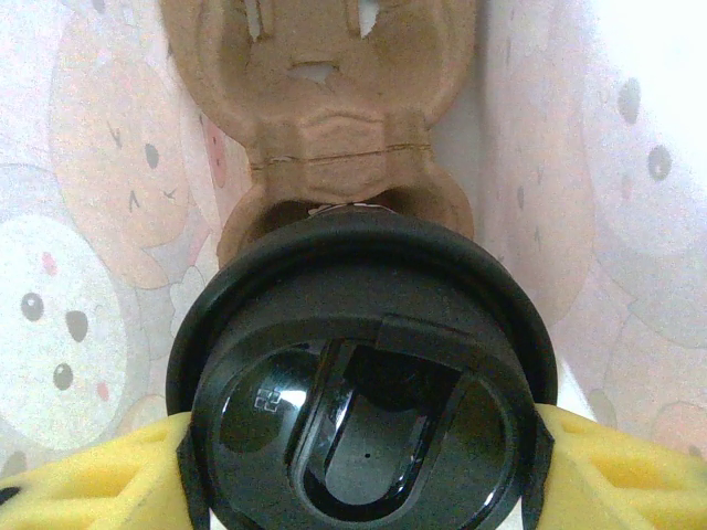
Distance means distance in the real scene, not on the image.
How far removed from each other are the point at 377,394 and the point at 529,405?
28 mm

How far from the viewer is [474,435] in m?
0.082

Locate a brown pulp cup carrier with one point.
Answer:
(330, 101)

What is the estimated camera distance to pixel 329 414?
0.081m

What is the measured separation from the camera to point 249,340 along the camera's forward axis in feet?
0.244

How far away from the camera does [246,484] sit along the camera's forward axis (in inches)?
3.30

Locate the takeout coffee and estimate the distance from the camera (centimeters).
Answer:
(363, 375), 7.9 centimeters

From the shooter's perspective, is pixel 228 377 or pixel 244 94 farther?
pixel 244 94

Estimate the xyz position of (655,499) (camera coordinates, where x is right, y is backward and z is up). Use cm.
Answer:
(4.0, -5.8, -3.2)

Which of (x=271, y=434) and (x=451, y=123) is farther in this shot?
(x=451, y=123)

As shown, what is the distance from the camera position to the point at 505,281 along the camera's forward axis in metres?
0.091

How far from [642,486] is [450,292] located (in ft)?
0.145

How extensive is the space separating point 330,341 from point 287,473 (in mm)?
29

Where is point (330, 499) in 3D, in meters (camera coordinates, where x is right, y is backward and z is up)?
(-0.005, -0.086, -0.047)

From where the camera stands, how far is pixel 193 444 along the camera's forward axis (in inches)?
3.31

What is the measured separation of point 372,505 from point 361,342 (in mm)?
37

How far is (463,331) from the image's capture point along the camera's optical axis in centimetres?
7.5

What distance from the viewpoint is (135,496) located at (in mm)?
63

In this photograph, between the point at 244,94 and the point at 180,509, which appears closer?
the point at 180,509
